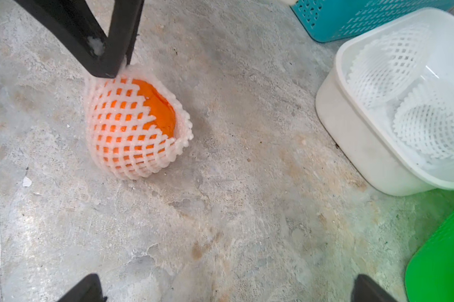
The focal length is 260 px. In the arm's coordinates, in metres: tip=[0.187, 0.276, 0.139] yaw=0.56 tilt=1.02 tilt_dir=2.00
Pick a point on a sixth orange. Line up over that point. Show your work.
Sixth orange: pixel (161, 111)
Where the gripper would land: (187, 296)
Error right in the picture ≈ -0.037 m
Error up in the picture ≈ 0.109 m
Picture right, in the arm's axes = (cos(yaw), sin(yaw)) = (cos(0.56), sin(0.56)) = (0.847, 0.531)
Picture up, in the arm's axes = (-sin(yaw), cos(yaw)) = (-0.531, 0.847)
Move = error right · picture right + error up · picture up = -0.037 · (0.847, 0.531) + 0.109 · (-0.531, 0.847) = (-0.089, 0.073) m
Goal = tip + move = (0.187, 0.276) + (-0.089, 0.073) = (0.098, 0.349) m
Distance to move = √((-0.089)² + 0.073²) = 0.115 m
Already lined up (within 0.02 m)? 0.115 ≥ 0.02, so no
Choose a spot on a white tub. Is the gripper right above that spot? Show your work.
White tub: pixel (364, 153)
Where the gripper would land: (187, 296)
Error right in the picture ≈ 0.162 m
Error up in the picture ≈ 0.118 m
Picture right, in the arm's axes = (cos(yaw), sin(yaw)) = (cos(0.56), sin(0.56)) = (0.847, 0.531)
Picture up, in the arm's axes = (-sin(yaw), cos(yaw)) = (-0.531, 0.847)
Move = error right · picture right + error up · picture up = 0.162 · (0.847, 0.531) + 0.118 · (-0.531, 0.847) = (0.075, 0.186) m
Goal = tip + move = (0.187, 0.276) + (0.075, 0.186) = (0.262, 0.462) m
Distance to move = √(0.075² + 0.186²) = 0.201 m
Lined up (within 0.02 m)? 0.201 ≥ 0.02, so no
